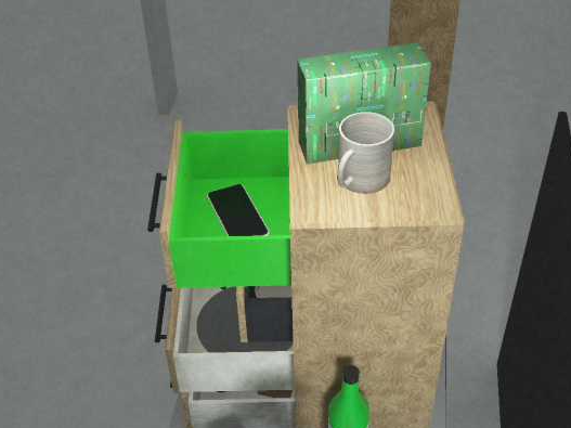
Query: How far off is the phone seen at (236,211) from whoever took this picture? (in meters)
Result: 1.54 m
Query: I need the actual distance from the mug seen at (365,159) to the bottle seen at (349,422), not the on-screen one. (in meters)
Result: 0.52 m
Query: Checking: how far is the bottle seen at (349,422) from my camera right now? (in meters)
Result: 1.54 m
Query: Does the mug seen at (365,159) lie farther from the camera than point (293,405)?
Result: no
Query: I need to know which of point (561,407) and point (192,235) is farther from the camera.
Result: point (561,407)
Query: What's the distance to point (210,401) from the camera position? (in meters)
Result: 1.66 m
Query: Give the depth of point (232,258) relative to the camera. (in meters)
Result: 1.37 m
